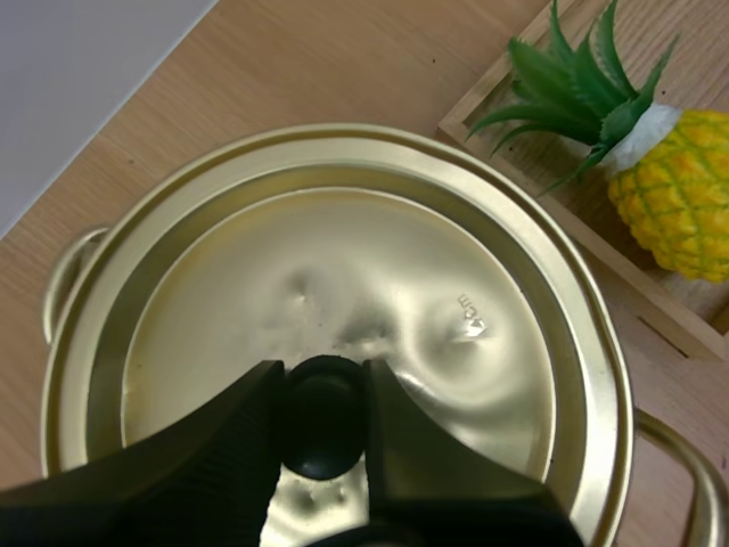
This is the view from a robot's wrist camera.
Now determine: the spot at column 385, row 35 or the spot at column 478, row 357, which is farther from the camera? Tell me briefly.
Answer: The more distant is the spot at column 385, row 35.
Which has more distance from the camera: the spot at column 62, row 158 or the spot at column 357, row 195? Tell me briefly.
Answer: My answer is the spot at column 62, row 158.
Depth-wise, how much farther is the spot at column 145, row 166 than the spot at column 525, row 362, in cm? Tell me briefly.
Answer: 10.0 cm.
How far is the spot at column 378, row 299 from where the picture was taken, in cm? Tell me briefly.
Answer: 14.4 cm from the camera.
